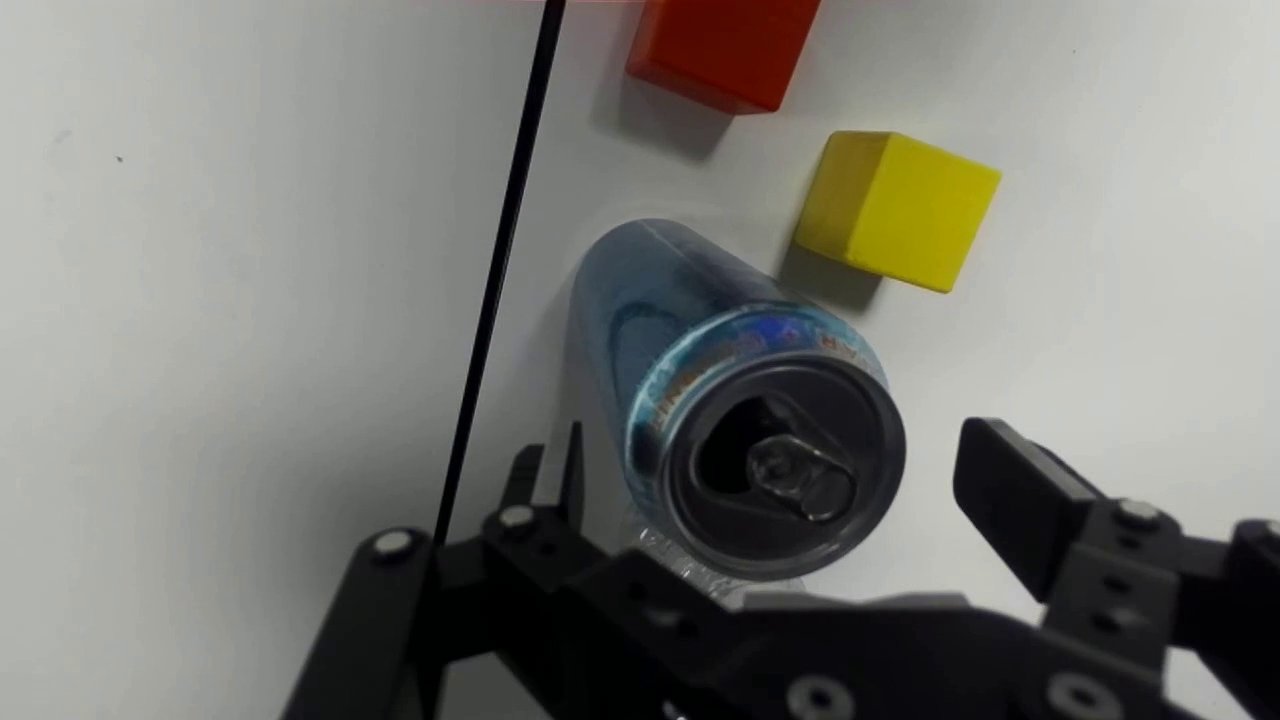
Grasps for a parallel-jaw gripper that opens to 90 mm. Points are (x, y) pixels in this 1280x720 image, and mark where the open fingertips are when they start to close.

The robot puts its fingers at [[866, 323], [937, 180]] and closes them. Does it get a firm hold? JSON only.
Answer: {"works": false, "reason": "finger_hits_object"}

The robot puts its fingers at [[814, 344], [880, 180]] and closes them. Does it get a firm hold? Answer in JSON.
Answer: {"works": false, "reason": "finger_hits_object"}

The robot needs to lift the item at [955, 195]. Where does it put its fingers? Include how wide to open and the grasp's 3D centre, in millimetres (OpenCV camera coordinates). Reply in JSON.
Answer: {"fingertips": [[845, 281], [916, 131]], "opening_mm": 66, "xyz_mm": [105, -63, 288]}

